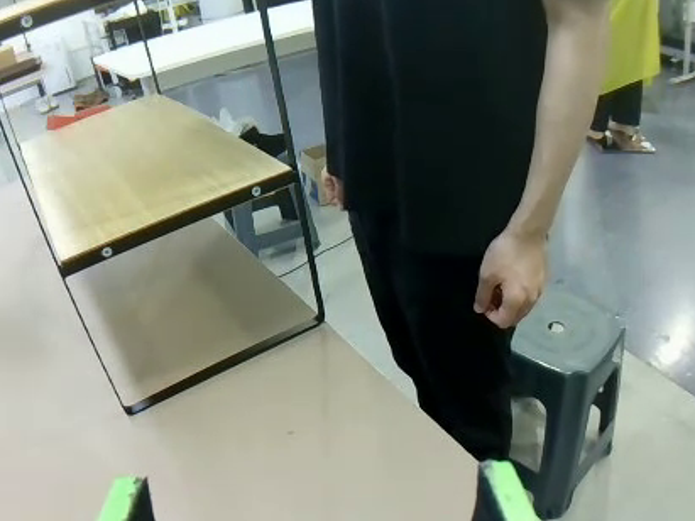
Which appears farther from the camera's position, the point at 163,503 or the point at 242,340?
the point at 242,340

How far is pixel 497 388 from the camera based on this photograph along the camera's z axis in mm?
943

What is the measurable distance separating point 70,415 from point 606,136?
2.885 metres

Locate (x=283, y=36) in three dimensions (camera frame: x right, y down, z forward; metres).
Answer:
(-0.200, -0.745, 1.922)

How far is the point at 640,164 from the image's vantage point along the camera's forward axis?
2612 millimetres

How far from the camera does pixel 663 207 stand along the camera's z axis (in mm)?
2276

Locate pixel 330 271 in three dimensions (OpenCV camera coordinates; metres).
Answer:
(-0.064, 0.042, 2.347)

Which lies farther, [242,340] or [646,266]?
[646,266]

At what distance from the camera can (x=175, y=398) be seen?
1.688 feet

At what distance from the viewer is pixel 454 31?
58.4 cm

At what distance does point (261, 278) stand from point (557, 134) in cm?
34.9

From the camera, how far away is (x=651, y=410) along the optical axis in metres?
1.410

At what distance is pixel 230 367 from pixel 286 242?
1.942 metres

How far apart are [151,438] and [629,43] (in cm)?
246.1

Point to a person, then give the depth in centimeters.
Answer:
[460, 92], 61.7 centimeters

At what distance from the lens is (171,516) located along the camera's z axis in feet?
1.333

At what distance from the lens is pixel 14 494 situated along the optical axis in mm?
429

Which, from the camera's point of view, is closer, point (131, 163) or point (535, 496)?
point (131, 163)

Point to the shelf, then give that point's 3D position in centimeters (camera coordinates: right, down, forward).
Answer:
(141, 168), at (-19.4, -9.0, 55.3)
